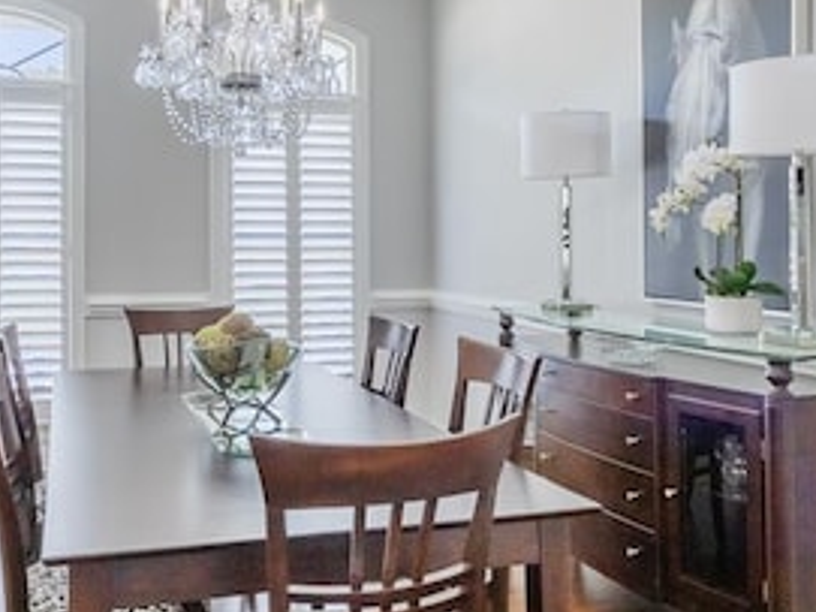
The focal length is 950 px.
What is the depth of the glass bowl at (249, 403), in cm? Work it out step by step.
Endpoints: (242, 343), (242, 456)
True size ≈ 28.9 cm
Size in pixels = 456 - 343 = 113 px
Depth = focal length × true size / size in pixels = 950 × 28.9 / 113 = 243.0 cm
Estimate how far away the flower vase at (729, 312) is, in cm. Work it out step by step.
Endpoints: (703, 314), (763, 315)
True size ≈ 18.9 cm
Size in pixels = √((763 - 703)² + (315 - 314)²) = 60 px
Depth = focal length × true size / size in pixels = 950 × 18.9 / 60 = 299.2 cm
